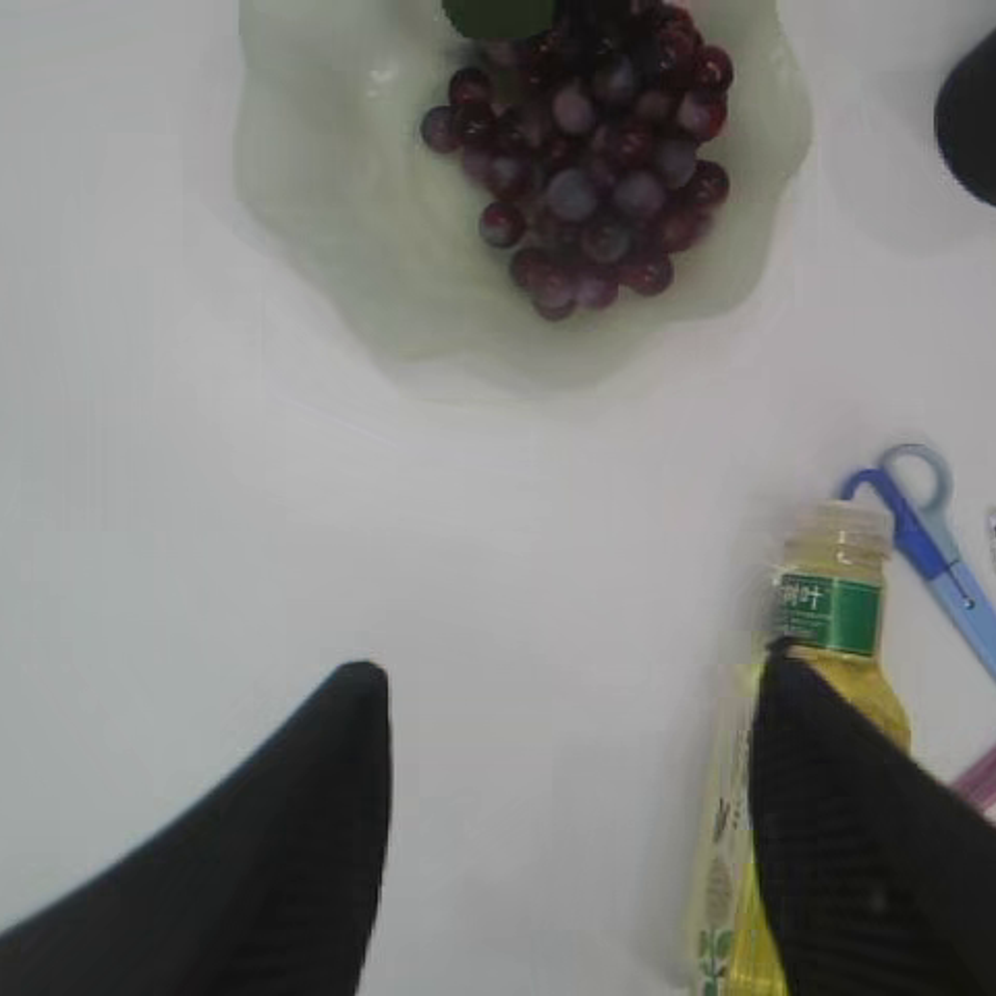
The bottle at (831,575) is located 29.4 centimeters from the end effector's fingertips.
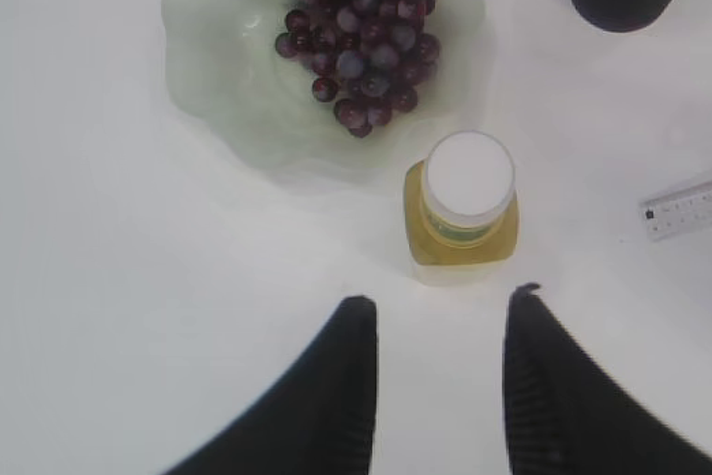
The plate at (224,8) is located 43.0 centimeters from the end effector's fingertips.
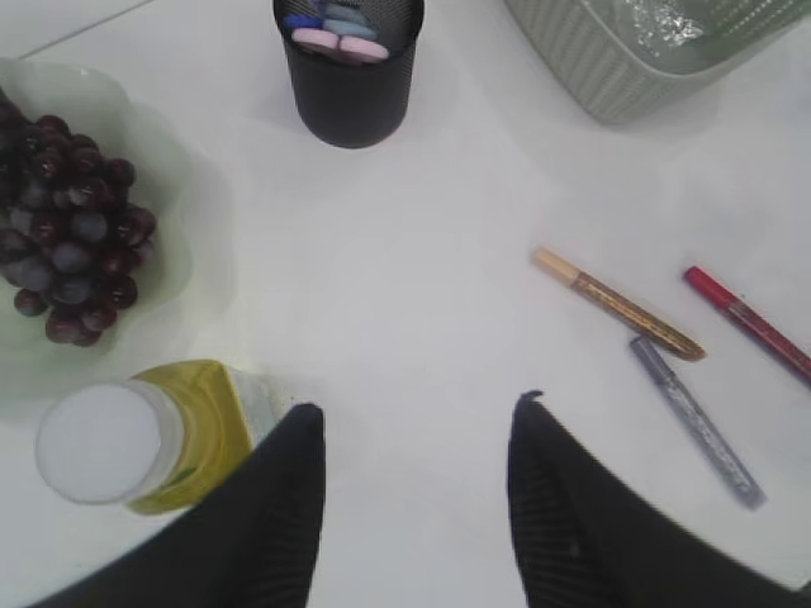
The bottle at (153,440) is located 11.0 centimeters from the end effector's fingertips.
